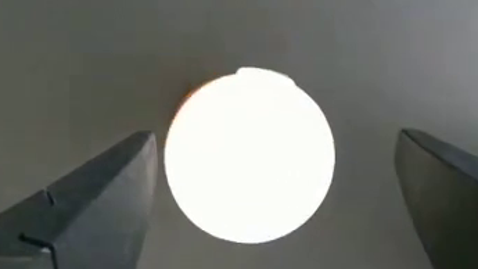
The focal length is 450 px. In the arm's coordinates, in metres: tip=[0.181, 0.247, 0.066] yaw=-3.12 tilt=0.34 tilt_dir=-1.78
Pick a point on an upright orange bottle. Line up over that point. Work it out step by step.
Upright orange bottle: at (250, 155)
Where the gripper would land: (284, 147)
Offset right in the image: about -0.009 m
Offset up in the image: about -0.002 m
Image right, in the arm's axes = (cos(yaw), sin(yaw)) = (cos(-3.12), sin(-3.12)) = (-1.000, -0.022)
Image up, in the arm's axes = (-sin(yaw), cos(yaw)) = (0.022, -1.000)
Move = offset right * image right + offset up * image up = -0.009 * (-1.000, -0.022) + (-0.002) * (0.022, -1.000) = (0.009, 0.002) m
Goal = tip + move = (0.181, 0.247) + (0.009, 0.002) = (0.190, 0.249) m
Distance to move = sqrt(0.009^2 + 0.002^2) = 0.009 m
Lined up already (within 0.02 m)? 0.009 < 0.02, so yes
